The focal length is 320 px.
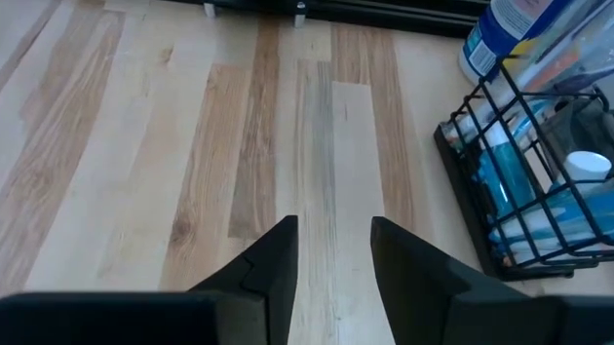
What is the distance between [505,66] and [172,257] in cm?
29.6

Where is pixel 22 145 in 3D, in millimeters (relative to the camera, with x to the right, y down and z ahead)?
(-240, -23, 263)

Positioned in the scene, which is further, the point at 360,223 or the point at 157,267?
the point at 360,223

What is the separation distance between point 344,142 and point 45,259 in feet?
0.844

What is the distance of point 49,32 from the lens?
33.0cm

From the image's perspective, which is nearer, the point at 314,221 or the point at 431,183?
the point at 314,221

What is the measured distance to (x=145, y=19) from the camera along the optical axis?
36.0cm

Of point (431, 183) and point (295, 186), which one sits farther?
point (431, 183)

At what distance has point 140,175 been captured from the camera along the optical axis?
264 millimetres

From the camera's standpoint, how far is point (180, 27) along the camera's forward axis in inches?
14.20

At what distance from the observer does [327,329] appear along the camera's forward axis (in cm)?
22.5

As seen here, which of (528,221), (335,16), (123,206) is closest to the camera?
(528,221)

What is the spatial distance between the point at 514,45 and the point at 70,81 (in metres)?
0.441

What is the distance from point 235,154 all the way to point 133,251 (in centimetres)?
11.3

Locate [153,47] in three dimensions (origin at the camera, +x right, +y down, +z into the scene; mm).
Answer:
(-166, -135, 339)

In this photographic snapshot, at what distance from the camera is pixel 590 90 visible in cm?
23.9

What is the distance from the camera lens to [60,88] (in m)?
0.297

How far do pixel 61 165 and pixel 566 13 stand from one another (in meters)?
0.403

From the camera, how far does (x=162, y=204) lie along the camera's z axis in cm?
25.5

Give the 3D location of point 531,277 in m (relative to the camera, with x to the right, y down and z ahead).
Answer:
(0.186, 0.087, 0.260)

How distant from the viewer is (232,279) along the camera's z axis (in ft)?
0.209

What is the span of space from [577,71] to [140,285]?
14.02 inches

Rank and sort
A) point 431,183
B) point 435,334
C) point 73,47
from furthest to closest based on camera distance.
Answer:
point 73,47, point 431,183, point 435,334
